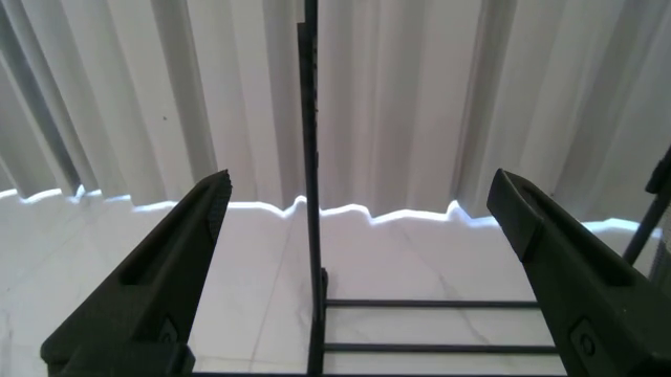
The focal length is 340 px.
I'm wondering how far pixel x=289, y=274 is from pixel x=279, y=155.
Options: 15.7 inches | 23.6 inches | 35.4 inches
15.7 inches
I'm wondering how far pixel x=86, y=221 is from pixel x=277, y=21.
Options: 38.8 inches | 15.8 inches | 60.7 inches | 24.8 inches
38.8 inches
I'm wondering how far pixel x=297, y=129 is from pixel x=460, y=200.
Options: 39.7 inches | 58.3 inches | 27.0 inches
27.0 inches
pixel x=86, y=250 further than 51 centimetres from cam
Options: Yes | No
Yes
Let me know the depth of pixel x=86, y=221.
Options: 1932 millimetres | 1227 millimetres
1227 millimetres
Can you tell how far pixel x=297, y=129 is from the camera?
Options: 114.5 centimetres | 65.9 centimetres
114.5 centimetres
